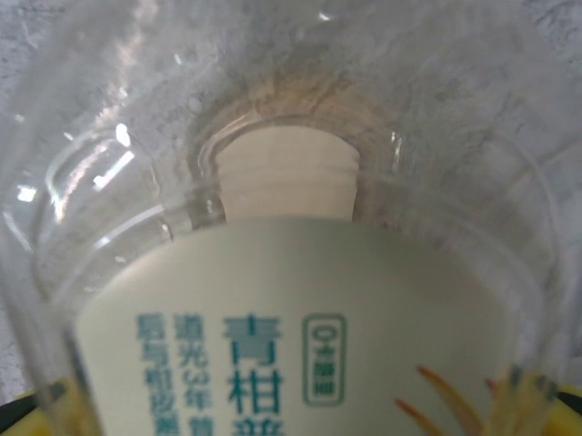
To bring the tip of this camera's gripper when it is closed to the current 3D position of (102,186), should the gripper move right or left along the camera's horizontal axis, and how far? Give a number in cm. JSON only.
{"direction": "left", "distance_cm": 3.2}

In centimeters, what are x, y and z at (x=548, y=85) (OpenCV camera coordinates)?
(5.7, -3.0, 7.9)

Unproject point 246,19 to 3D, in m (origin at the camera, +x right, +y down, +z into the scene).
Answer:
(-0.009, -0.041, 0.072)

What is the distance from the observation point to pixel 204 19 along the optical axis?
0.072 meters

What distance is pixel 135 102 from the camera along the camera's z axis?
0.251 feet

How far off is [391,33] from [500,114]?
31mm

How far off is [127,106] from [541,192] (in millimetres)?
99

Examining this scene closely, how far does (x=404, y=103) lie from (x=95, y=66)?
0.219ft

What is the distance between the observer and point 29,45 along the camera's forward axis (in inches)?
2.85

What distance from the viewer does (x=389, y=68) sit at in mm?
76

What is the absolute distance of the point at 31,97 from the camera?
0.075 metres

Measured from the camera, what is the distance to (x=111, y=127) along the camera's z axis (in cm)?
7.7

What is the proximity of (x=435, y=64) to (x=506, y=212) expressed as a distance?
4.1cm

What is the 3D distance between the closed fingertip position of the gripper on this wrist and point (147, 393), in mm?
65

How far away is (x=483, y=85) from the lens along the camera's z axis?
78mm

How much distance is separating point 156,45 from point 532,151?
0.088 m

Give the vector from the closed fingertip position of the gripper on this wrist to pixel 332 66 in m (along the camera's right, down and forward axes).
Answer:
(0.007, -0.068, -0.018)

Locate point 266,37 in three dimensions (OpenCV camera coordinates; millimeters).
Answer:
(-5, -37, 73)

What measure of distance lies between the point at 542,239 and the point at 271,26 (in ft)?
0.278

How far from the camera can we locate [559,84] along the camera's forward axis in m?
0.079

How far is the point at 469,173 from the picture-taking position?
85mm
